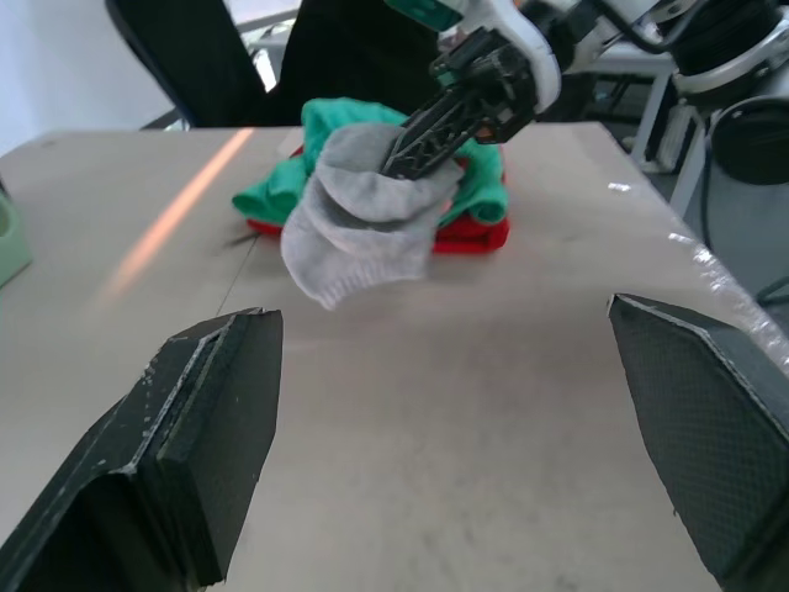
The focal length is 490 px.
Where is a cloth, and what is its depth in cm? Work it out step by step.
Position in the image: (360, 231)
Endpoints: (305, 189), (429, 251)
Span in the image = sqrt((429 - 305)^2 + (251 - 189)^2) = 139 px
Physical span: about 8.2 cm
Distance = focal length * physical span / span in the image = 490 * 8.2 / 139 = 28.9 cm
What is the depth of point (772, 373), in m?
0.07
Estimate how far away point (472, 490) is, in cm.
20.6
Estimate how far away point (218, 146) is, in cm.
54.9
